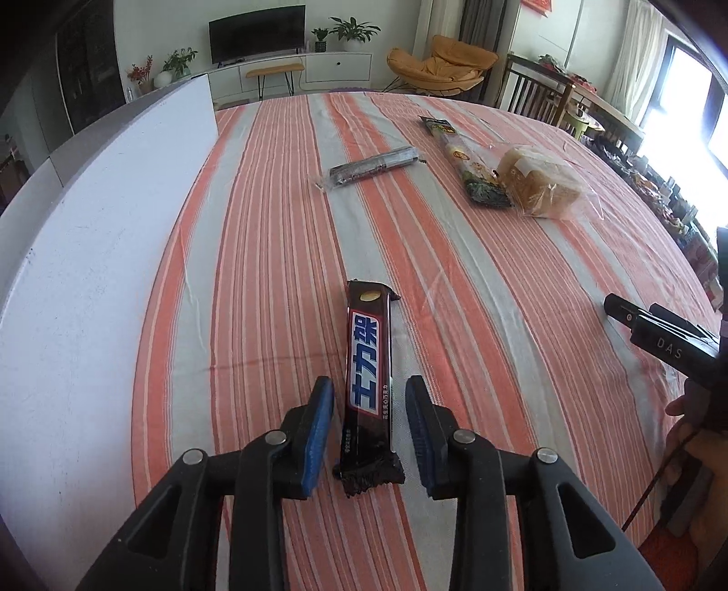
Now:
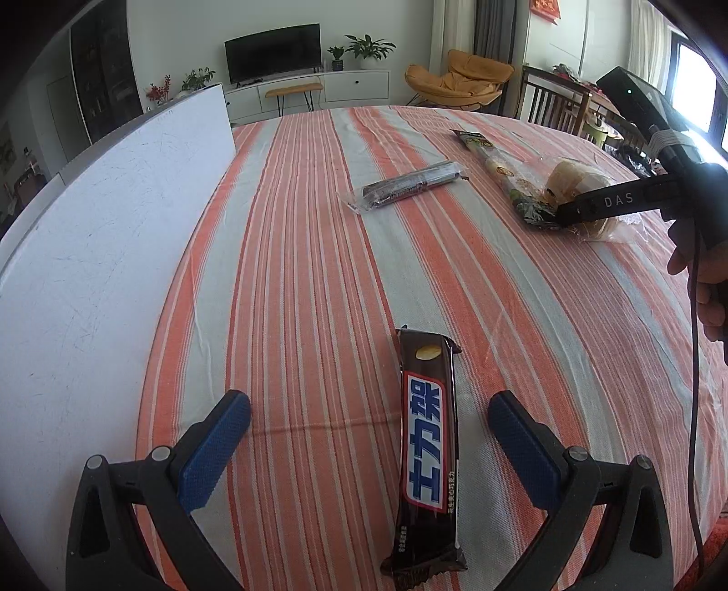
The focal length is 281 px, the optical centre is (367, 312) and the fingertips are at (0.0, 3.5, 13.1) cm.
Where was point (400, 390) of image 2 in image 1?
[347, 325]
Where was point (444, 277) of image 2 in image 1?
[393, 244]
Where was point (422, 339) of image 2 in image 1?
[366, 287]
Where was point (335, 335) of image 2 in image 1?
[300, 288]
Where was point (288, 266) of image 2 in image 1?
[263, 235]
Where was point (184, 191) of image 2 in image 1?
[173, 173]
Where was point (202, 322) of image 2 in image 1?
[191, 282]
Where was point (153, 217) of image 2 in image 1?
[145, 198]
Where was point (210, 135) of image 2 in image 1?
[195, 123]
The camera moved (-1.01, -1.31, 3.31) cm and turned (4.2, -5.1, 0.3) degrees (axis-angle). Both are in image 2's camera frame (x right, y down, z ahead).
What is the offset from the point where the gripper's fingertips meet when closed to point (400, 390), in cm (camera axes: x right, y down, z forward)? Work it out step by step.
Match in image 1: (347, 325)
Lens distortion: small
Without the rotation = (347, 325) rotated by (-4.2, 5.1, -0.3) degrees = (372, 346)
Parallax in y = 346 - 390 = -44 px
Pixels from centre = 346 - 312 = 34 px
Depth = (focal length * move down - pixels from centre * move ahead) / parallax = (281 * (-1.31) - 34 * 3.31) / (-44) = (-368.11 - 112.54) / (-44) = -480.65 / (-44) = 10.9 cm
Right of the camera = (x - centre x) * depth / focal length = (400 - 367) * 10.9 / 281 = 1.3 cm
Down from the camera = (y - centre y) * depth / focal length = (390 - 312) * 10.9 / 281 = 3.0 cm
Offset = (right, down, depth) - fingertips = (1.3, 3.0, 10.9) - (0.0, 3.5, 13.1) = (1.3, -0.5, -2.2) cm
If I closed now, would that point be between the fingertips? yes
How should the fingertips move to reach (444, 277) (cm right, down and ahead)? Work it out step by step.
Match in image 1: (393, 244)
Lens distortion: too large to triangulate
Estimated depth ≈ 15.3 cm
Right of the camera ≈ 4.4 cm
Down from the camera ≈ -2.0 cm
Offset = (right, down, depth) - fingertips = (4.4, -2.0, 15.3) - (0.0, 3.5, 13.1) = (4.4, -5.5, 2.2) cm
If I closed now, would that point be between the fingertips? no
